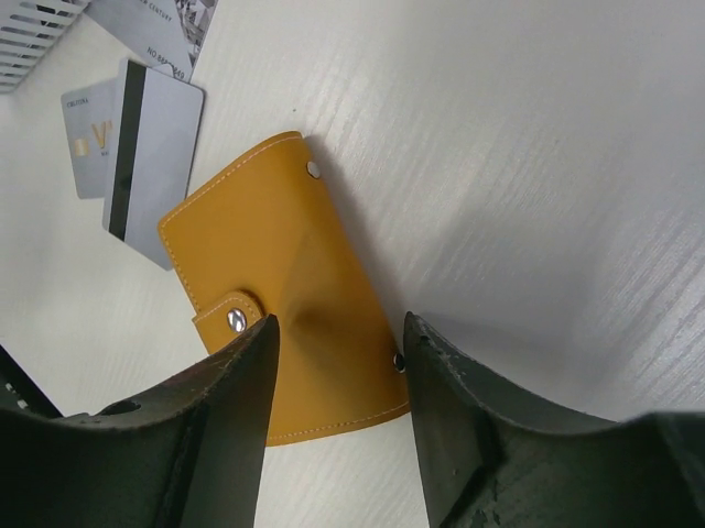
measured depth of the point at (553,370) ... 13.1 cm
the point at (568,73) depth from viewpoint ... 11.5 cm
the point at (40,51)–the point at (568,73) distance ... 24.2 cm
